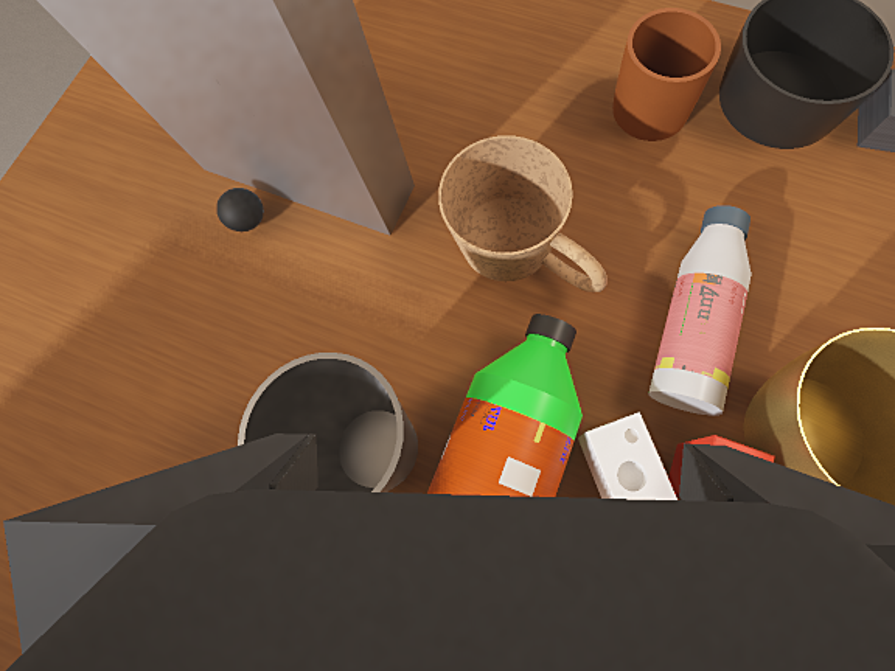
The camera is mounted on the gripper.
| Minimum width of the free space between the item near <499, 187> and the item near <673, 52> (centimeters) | 8.6 cm |
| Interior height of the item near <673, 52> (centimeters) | 6.7 cm |
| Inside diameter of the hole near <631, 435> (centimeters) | 0.8 cm |
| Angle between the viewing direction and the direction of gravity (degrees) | 16° |
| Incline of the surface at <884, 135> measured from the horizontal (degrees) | 90° |
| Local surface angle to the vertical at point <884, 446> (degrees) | 10° |
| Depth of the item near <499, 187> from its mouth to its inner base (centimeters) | 6.6 cm |
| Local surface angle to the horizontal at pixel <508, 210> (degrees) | 0° |
